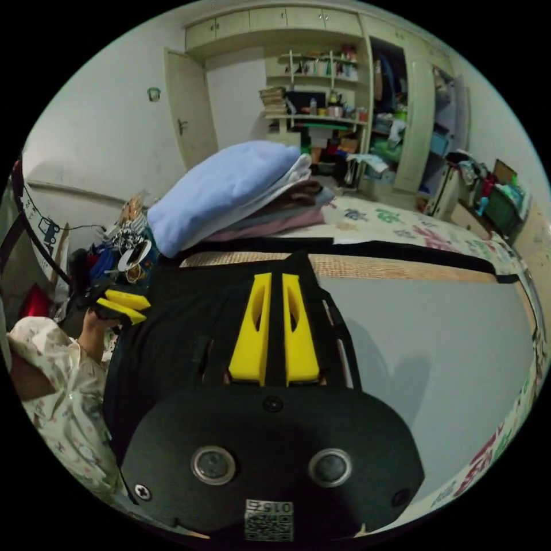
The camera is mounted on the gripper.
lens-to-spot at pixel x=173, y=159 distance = 6 feet.
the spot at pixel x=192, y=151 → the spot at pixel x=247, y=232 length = 10 feet.
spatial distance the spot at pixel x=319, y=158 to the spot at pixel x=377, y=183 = 4 feet.
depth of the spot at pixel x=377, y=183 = 7 feet.
